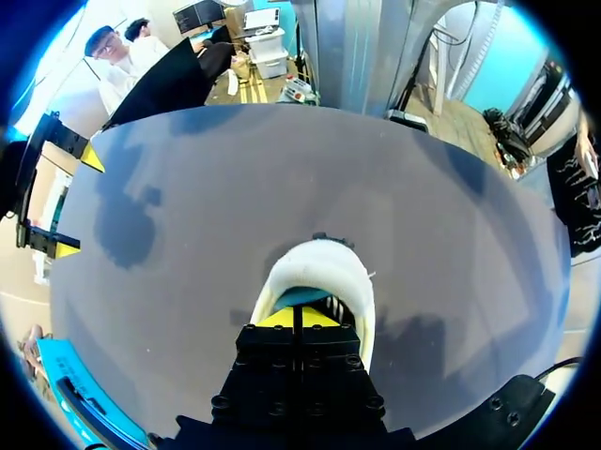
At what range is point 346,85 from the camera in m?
0.432

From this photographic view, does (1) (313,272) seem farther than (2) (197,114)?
No

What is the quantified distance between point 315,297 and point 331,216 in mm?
115

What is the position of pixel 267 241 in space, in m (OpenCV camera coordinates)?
(-0.033, 0.013, 0.204)

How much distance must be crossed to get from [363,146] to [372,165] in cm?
3.0

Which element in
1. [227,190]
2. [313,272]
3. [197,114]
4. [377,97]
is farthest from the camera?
[377,97]

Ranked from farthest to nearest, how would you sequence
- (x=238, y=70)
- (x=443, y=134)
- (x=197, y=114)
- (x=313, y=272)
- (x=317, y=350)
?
(x=238, y=70) → (x=443, y=134) → (x=197, y=114) → (x=313, y=272) → (x=317, y=350)

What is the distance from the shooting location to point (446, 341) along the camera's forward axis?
152mm

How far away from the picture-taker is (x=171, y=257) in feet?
0.684

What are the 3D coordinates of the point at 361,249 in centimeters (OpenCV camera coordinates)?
(6.2, 2.1, 19.3)

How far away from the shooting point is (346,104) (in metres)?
0.499

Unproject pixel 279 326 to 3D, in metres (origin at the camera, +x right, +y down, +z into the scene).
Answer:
(-0.009, 0.045, 0.083)

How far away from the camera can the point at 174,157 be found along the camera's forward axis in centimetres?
25.5

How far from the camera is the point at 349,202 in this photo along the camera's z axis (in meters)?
0.208

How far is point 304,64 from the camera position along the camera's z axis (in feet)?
2.431

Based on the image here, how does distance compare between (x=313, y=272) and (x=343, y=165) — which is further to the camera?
(x=343, y=165)

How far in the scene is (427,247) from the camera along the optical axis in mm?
186

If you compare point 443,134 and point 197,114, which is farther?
point 443,134

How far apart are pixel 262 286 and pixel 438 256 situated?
0.194 meters

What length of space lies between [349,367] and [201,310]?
7.26 inches

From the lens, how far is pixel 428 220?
0.194 m

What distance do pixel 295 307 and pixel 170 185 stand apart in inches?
9.91

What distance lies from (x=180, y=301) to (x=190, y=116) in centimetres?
31.0
